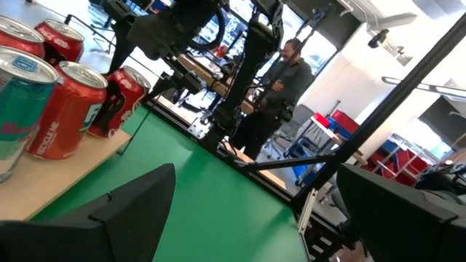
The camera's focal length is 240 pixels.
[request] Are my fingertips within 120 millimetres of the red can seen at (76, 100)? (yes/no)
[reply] no
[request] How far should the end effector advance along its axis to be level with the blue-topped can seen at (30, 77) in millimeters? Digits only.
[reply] 110
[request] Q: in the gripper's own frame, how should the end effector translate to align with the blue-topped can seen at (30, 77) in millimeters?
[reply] left by 189, up by 32
